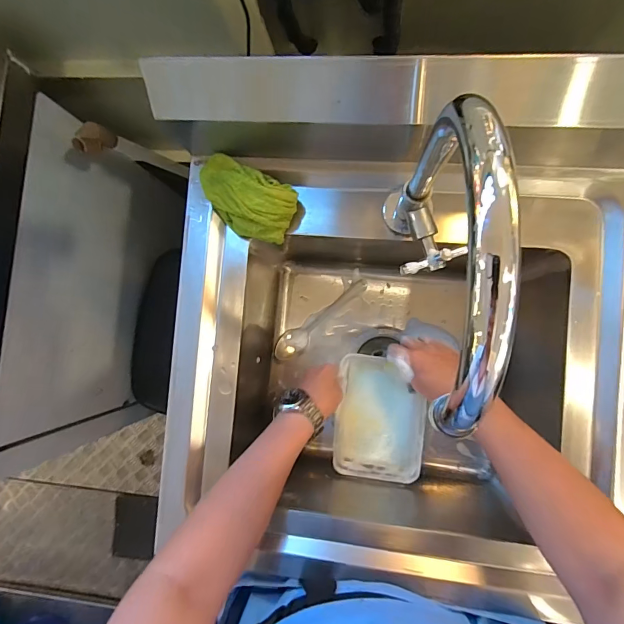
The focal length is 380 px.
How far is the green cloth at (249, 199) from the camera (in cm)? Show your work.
Edges: (198, 174), (293, 220)
Actual size ≈ 11.7 cm
Size in the image = √((293 - 198)² + (220 - 174)²) = 106 px
Distance = focal length · actual size / size in the image = 380 · 11.7 / 106 = 41.9 cm
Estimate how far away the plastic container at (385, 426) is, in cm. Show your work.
Edges: (380, 356), (380, 481)
Actual size ≈ 18.5 cm
Size in the image = 481 - 356 = 125 px
Distance = focal length · actual size / size in the image = 380 · 18.5 / 125 = 56.2 cm
